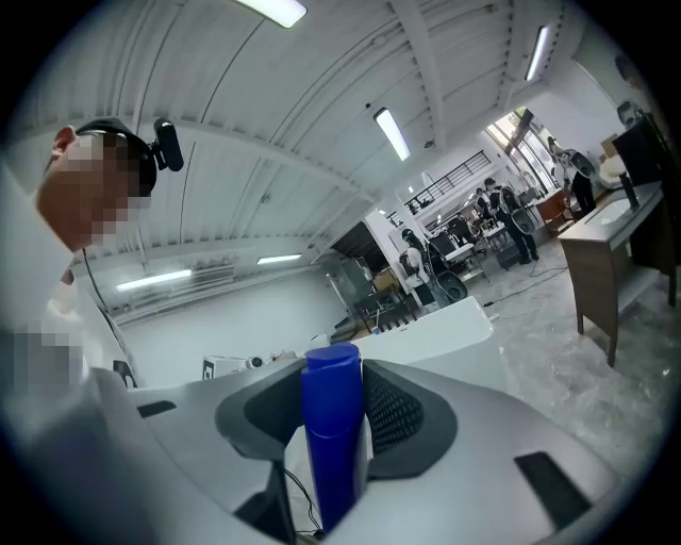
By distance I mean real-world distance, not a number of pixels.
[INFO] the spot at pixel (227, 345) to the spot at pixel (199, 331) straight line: 0.6 m.
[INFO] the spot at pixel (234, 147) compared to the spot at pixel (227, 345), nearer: The spot at pixel (234, 147).
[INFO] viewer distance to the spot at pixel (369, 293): 4.3 m.
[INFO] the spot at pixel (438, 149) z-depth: 2.5 m.
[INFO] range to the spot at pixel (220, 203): 1.7 m.
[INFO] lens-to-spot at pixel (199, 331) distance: 2.6 m.
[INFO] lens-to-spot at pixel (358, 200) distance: 3.5 m.
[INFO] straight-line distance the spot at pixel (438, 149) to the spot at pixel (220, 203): 4.1 m.
